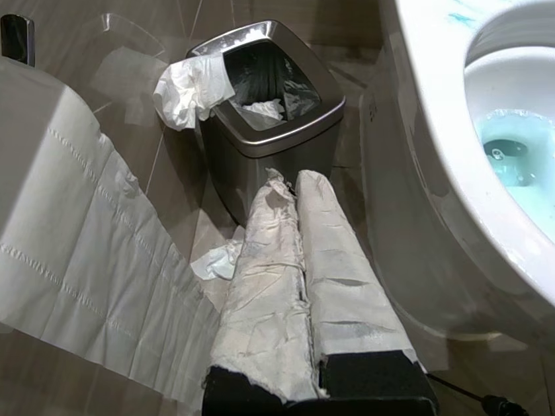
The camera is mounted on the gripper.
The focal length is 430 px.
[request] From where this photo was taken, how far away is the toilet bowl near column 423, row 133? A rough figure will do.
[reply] Roughly 44cm.
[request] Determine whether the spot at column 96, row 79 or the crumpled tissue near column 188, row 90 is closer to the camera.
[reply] The spot at column 96, row 79.
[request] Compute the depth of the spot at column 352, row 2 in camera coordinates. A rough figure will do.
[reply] Roughly 99cm.
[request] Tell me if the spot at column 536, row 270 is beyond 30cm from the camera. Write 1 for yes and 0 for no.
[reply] 1
